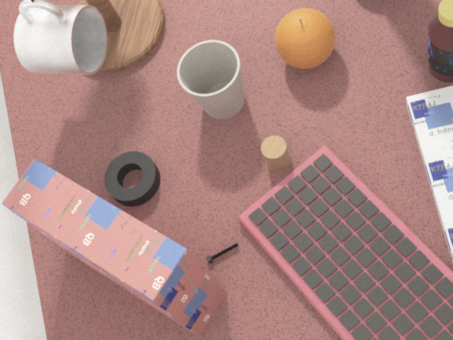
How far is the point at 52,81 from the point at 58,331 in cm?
33.6

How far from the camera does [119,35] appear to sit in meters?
0.990

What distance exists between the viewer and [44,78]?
100.8 cm

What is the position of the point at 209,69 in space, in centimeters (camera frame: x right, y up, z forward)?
(-2.1, 12.2, 91.2)

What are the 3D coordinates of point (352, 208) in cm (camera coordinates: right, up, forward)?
(13.6, -4.2, 81.8)

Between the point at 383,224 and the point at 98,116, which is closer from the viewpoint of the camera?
the point at 383,224

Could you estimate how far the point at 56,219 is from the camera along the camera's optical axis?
734 millimetres

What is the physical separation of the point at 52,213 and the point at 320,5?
439 mm

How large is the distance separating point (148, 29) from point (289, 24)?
20.5cm

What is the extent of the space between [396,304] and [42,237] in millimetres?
422

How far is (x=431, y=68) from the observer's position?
867 mm

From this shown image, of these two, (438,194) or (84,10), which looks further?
(84,10)

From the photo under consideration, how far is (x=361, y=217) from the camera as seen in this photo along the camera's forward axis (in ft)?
2.662

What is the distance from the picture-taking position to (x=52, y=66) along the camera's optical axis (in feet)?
2.844

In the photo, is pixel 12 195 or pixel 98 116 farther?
pixel 98 116

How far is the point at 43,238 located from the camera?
0.910m

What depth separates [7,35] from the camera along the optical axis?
105.4cm
